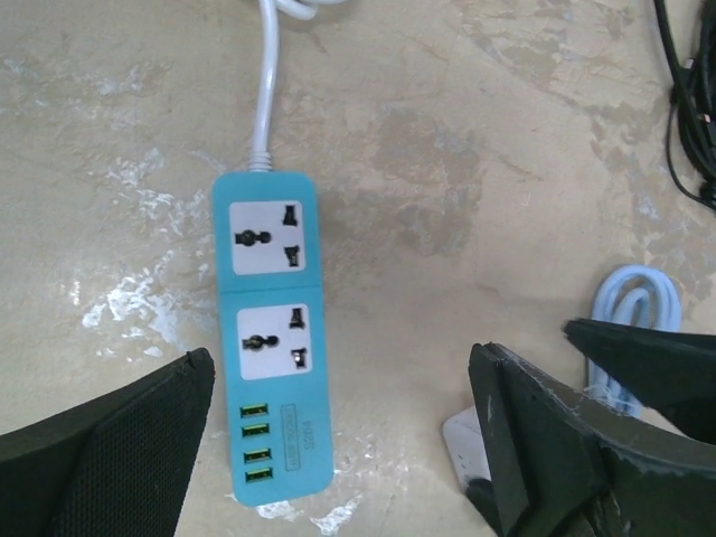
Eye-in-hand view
- what is distance of pixel [25, 422] to the camera
A rough figure will do.
- 9 in.
- what is distance of pixel [169, 118] to the camera
A rough figure will do.
- 10 in.
- what is distance of pixel [232, 59] to the camera
A rough figure will do.
- 10 in.
